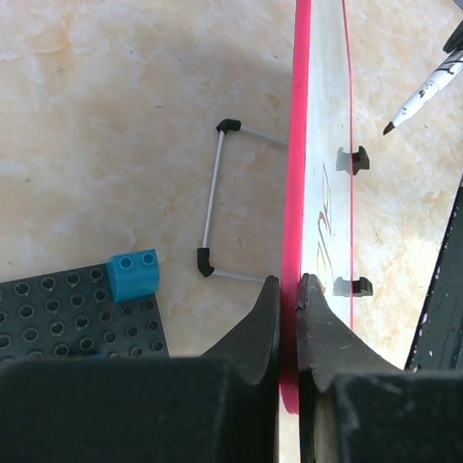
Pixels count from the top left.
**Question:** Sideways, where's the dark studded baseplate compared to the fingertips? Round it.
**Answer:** In the left-right direction, the dark studded baseplate is displaced from the claw by 0.17 m to the left.

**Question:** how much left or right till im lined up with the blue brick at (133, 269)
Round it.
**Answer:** The horizontal offset in the image from the tool tip to the blue brick at (133, 269) is 0.11 m to the left.

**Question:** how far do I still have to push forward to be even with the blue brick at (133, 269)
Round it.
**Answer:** Counting only the direction the gripper points, the blue brick at (133, 269) is ahead of the jaw tips by 0.09 m.

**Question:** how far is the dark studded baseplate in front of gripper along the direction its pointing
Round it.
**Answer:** For the fingertips to be even with the dark studded baseplate, the arm must advance 0.06 m.

